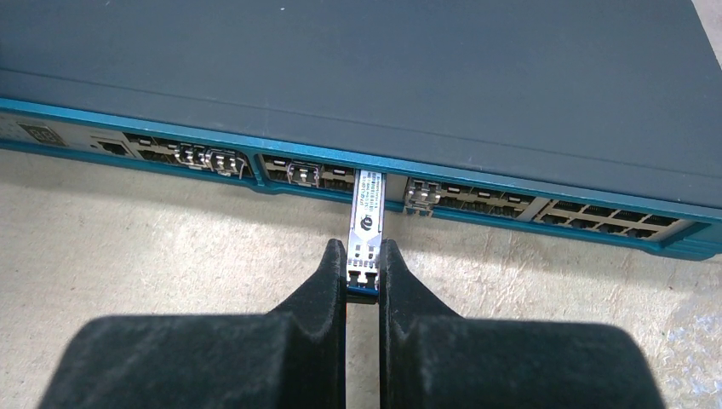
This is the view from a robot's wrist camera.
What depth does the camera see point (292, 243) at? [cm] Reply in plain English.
From where the picture was taken, point (292, 243) is about 18.3cm away.
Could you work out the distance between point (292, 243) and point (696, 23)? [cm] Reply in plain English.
Measured point to point, point (292, 243) and point (696, 23) are 26.2cm apart.
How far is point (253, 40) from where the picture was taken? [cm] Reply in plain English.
Point (253, 40) is at a depth of 18.7cm.
